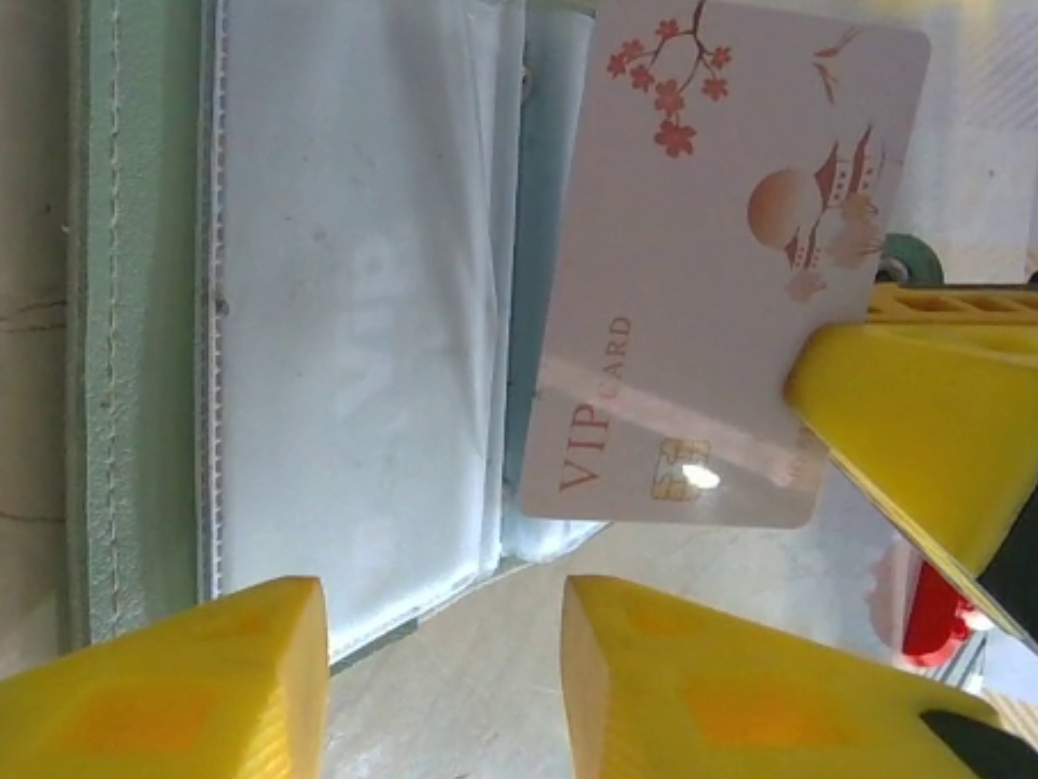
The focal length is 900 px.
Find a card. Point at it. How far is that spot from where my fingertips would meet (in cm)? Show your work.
Where the fingertips would meet: pixel (443, 625), depth ~ 9.3 cm
Card: pixel (741, 134), depth ~ 13.8 cm
Forward = object depth - fingertip depth = 13.8 - 9.3 = 4.5 cm
Right of the fingertips ~ 4.6 cm
Down from the fingertips ~ -5.8 cm
Total distance = sqrt(forward**2 + right**2 + down**2) = sqrt(4.5**2 + 4.6**2 + (-5.8)**2) = 8.7 cm
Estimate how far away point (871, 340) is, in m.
0.144
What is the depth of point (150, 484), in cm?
10.0
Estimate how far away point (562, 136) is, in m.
0.153
